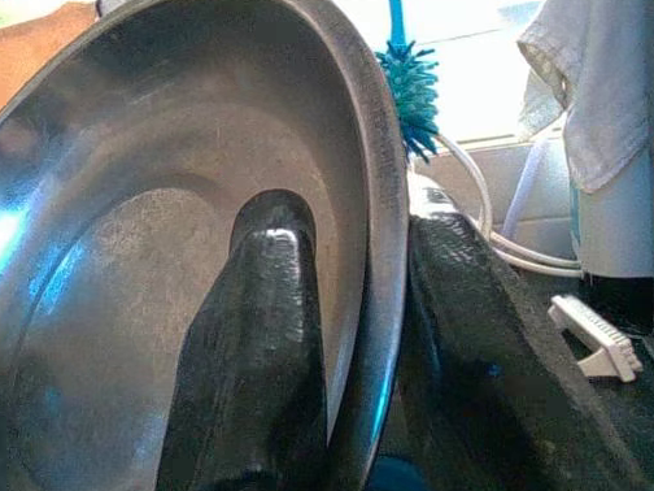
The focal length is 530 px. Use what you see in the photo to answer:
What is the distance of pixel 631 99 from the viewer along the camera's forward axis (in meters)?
0.347

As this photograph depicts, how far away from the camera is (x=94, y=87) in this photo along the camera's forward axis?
19.1 centimetres

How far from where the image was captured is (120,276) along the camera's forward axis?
6.63 inches

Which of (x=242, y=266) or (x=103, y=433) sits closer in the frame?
(x=242, y=266)

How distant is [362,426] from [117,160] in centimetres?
16.1

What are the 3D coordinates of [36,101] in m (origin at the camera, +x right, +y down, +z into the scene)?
(-0.114, -0.056, 0.193)

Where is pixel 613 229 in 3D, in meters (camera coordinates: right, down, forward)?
(0.203, -0.012, 0.378)

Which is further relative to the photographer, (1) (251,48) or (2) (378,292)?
(1) (251,48)

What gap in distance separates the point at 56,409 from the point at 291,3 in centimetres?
13.6

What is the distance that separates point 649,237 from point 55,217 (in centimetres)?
36.8

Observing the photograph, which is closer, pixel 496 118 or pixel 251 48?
pixel 251 48

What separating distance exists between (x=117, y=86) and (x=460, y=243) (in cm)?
16.4

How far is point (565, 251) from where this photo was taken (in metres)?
0.502

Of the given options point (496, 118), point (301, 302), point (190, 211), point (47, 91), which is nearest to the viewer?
point (301, 302)

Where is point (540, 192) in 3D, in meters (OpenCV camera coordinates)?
(0.198, -0.050, 0.492)

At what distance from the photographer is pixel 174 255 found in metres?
0.155

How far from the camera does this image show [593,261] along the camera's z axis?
0.402 m

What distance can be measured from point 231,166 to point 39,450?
10.2cm

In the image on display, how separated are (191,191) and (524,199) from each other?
40.6cm

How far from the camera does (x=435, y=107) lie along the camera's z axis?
359mm

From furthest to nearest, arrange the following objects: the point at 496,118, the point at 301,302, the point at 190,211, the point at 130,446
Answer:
1. the point at 496,118
2. the point at 190,211
3. the point at 130,446
4. the point at 301,302

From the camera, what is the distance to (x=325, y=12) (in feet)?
0.364

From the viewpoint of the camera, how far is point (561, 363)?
0.204ft
